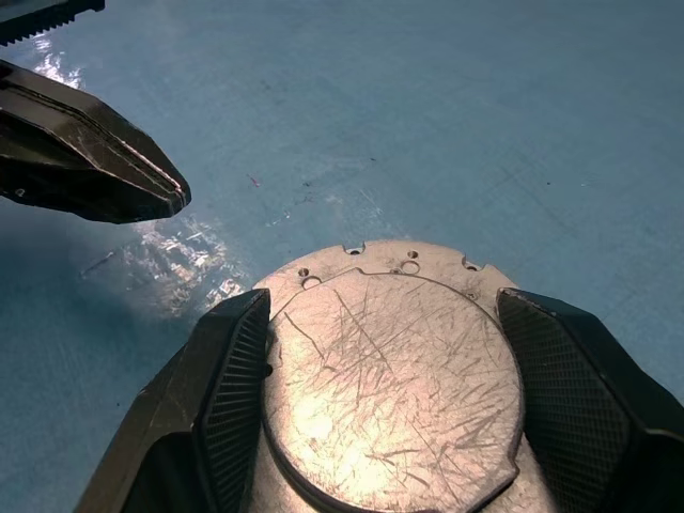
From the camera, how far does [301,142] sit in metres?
0.217

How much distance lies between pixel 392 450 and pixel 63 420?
111 mm

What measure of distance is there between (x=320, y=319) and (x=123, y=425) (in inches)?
1.97

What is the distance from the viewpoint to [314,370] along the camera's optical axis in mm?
93

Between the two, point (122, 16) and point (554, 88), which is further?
point (122, 16)

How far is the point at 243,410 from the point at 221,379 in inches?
0.51

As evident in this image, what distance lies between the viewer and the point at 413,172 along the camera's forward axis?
19.9cm

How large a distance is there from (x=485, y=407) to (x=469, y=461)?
12 millimetres

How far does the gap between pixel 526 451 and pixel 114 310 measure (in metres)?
0.144

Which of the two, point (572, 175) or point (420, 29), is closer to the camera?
point (572, 175)

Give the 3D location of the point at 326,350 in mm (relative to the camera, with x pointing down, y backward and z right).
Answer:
(22, -97, -2)

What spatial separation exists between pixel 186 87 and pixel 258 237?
0.457 ft

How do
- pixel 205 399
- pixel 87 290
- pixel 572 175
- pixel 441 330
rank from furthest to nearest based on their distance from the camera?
pixel 572 175
pixel 87 290
pixel 441 330
pixel 205 399

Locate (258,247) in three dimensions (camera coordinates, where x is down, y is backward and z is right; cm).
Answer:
(-0.3, -17.4, -3.3)

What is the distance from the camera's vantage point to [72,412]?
0.133m

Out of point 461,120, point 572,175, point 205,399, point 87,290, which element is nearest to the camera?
point 205,399

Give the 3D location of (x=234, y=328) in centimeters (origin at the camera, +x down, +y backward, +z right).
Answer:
(1.4, -8.0, -1.9)

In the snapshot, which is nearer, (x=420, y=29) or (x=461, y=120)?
(x=461, y=120)

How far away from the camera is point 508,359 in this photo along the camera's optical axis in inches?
3.57

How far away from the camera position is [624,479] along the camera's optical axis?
6.1 cm

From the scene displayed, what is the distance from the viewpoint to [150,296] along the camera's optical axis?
0.161m

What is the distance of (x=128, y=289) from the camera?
0.164 meters

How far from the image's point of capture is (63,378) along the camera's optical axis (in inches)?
5.54
